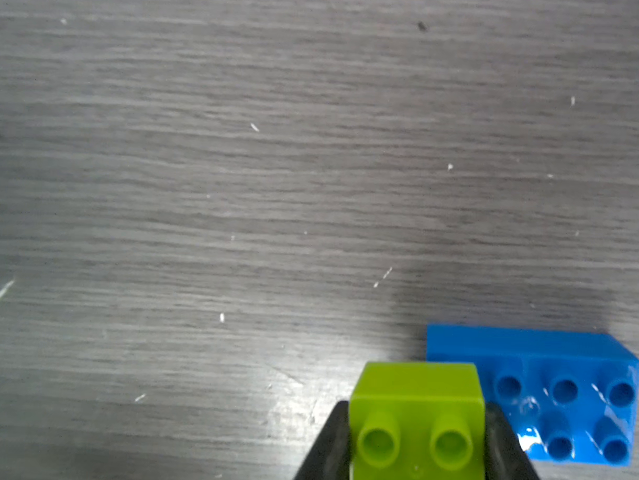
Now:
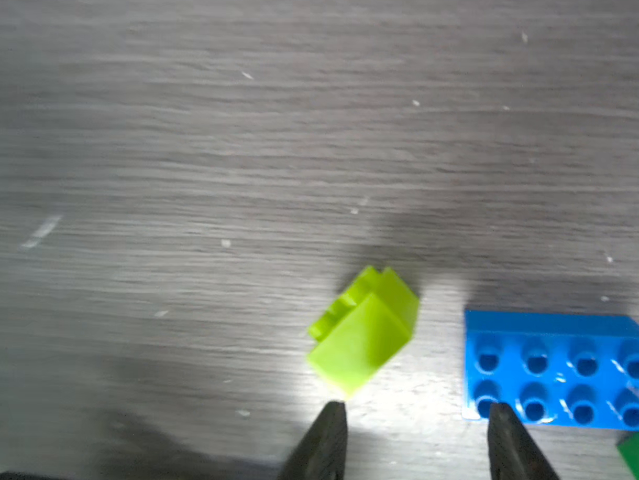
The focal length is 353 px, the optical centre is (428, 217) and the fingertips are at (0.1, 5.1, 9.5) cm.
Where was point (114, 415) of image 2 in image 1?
out of view
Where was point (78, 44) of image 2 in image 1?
[46, 81]
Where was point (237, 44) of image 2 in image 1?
[242, 91]
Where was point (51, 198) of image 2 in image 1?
[5, 260]
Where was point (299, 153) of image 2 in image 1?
[313, 217]
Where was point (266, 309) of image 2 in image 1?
[268, 393]
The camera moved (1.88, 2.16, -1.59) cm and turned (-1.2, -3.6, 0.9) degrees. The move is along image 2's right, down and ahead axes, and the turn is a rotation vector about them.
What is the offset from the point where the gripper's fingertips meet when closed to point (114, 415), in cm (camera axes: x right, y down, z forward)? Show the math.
Match in image 1: out of view, so can't triangulate
Depth ≈ 15.9 cm
Right of the camera ≈ -14.2 cm
Down from the camera ≈ 8.3 cm
From the fingertips = (right, down, depth) - fingertips = (-14.2, 8.3, 15.9) - (0.1, 5.1, 9.5) = (-14.3, 3.2, 6.4) cm
Between the fingers? no
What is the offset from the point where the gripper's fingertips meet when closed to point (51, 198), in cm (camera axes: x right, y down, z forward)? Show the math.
Match in image 1: (5, 260)
Lens distortion: small
With the camera's turn undone = (5, 260) rotated by (1.2, 3.6, -0.9) degrees = (57, 256)
Disparity in y = 256 - 198 = 58 px
Pixels from centre = 256 - 217 = 39 px
Depth = (focal length · move down - pixels from centre · move ahead) / disparity = (353 · 2.16 - 39 · (-1.59)) / 58 = (762.48 - (-62.01)) / 58 = 824.49 / 58 = 14.2 cm
Right of the camera = (x - centre x) · depth / focal length = (51 - 428) · 14.2 / 353 = -15.2 cm
Down from the camera = (y - centre y) · depth / focal length = (198 - 217) · 14.2 / 353 = -0.8 cm
From the fingertips = (right, down, depth) - fingertips = (-15.2, -0.8, 14.2) - (0.1, 5.1, 9.5) = (-15.3, -5.9, 4.7) cm
Between the fingers? no
